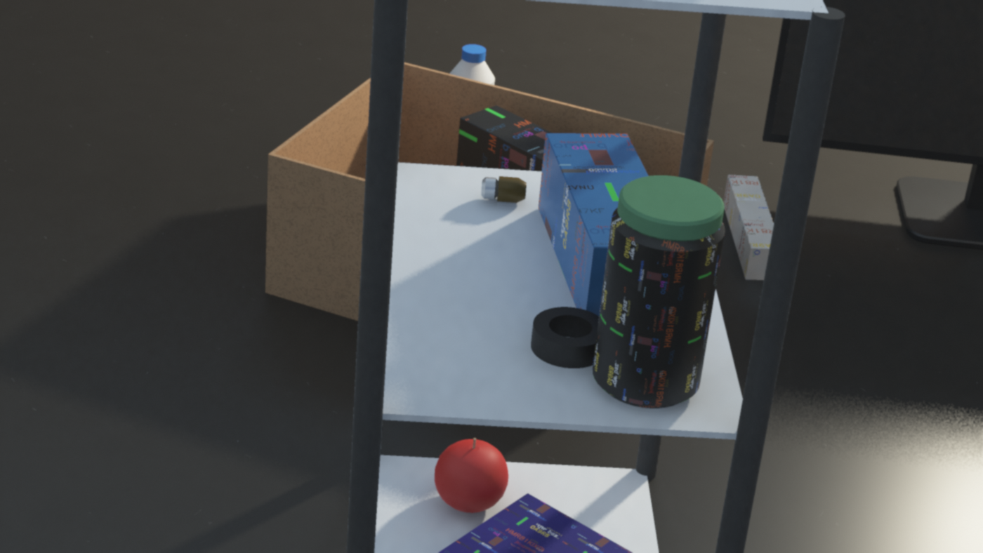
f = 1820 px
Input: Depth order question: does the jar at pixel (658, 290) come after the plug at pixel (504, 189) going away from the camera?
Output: No.
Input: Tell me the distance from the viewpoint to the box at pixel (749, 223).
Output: 7.1 feet.
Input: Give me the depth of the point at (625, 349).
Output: 4.2 feet.
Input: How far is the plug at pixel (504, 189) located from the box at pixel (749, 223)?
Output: 2.2 feet.
